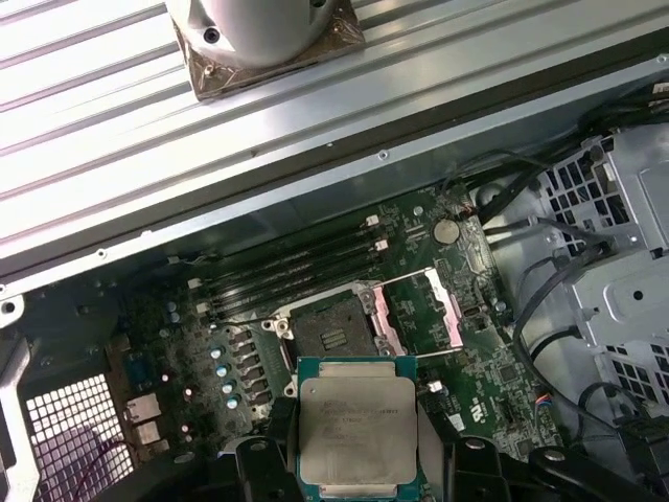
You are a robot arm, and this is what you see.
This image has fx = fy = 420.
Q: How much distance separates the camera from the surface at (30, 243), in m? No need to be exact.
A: 0.36 m
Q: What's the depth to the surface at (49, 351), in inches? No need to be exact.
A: 9 in
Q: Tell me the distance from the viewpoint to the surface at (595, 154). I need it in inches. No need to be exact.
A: 11 in
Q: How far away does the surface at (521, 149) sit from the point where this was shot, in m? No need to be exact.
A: 0.32 m
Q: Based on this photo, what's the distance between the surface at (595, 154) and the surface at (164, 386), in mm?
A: 351 mm
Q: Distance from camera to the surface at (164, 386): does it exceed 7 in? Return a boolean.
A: true
